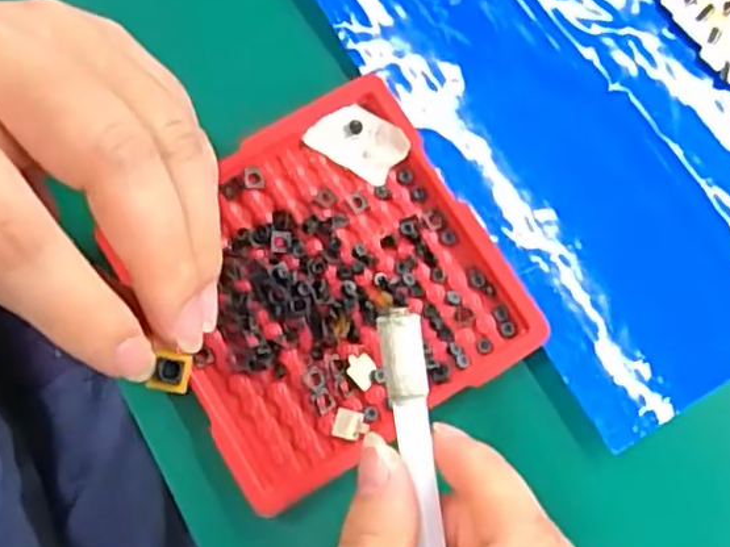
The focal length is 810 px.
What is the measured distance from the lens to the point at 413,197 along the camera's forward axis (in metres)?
0.25

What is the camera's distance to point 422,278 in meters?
0.25

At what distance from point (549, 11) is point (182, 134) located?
0.488ft

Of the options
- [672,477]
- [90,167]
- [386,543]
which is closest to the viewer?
[90,167]

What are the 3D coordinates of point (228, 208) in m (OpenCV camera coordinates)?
(-0.042, -0.020, 0.250)

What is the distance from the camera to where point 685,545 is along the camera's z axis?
0.23 metres

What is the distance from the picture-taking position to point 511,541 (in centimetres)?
17.0

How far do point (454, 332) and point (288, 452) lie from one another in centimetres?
6.1

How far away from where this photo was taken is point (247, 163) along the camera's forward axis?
0.25 metres

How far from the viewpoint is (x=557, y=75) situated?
0.27 meters

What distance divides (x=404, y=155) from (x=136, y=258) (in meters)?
0.11

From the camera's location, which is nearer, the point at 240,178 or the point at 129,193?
the point at 129,193

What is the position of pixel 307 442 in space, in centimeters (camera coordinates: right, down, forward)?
(-1.7, 4.9, 23.5)

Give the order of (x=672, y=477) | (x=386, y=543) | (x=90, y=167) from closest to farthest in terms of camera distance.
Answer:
1. (x=90, y=167)
2. (x=386, y=543)
3. (x=672, y=477)

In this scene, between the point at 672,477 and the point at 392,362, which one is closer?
the point at 392,362

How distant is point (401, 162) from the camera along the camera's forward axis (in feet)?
0.83

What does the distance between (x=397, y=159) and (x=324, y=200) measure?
0.087ft

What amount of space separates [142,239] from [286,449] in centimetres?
9.1

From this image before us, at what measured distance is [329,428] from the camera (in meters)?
0.24

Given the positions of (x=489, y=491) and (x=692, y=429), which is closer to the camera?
(x=489, y=491)

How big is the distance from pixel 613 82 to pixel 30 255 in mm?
193

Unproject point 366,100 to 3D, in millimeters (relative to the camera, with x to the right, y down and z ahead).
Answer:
(0, -55, 257)

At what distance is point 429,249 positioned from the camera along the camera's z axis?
24.9cm
